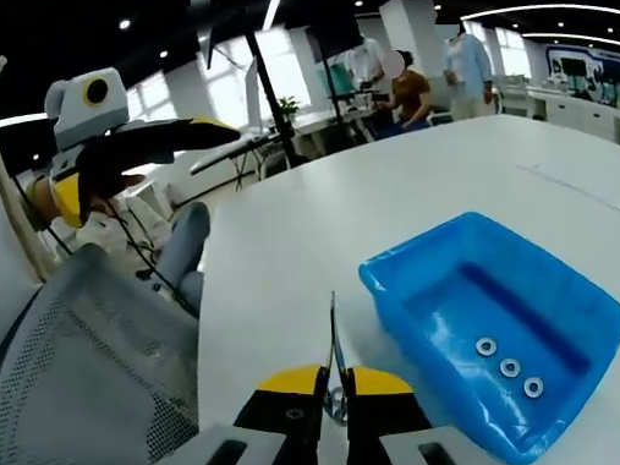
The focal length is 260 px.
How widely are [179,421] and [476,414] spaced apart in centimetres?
23.3

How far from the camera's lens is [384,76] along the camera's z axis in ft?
6.641

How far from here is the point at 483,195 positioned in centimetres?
30.8

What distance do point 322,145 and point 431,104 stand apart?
4.268 ft

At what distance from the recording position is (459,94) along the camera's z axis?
5.501ft

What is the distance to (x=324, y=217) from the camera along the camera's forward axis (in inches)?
15.32

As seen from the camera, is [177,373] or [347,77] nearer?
[177,373]

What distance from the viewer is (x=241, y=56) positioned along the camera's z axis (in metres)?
3.366

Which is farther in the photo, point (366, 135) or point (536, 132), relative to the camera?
point (366, 135)

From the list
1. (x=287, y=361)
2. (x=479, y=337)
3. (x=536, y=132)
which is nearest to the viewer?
(x=479, y=337)

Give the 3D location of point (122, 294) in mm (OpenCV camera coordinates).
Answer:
(-192, 60, 206)

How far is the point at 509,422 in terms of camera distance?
8.4cm

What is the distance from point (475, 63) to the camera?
4.599 ft

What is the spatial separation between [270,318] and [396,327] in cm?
12.6

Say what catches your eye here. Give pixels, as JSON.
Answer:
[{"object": "slim metal tweezers", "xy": [333, 333]}]

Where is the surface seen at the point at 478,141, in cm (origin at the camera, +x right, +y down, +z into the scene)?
(42.3, -23.9, 52.5)

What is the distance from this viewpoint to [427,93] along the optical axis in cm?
172.3

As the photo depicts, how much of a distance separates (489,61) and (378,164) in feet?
6.431
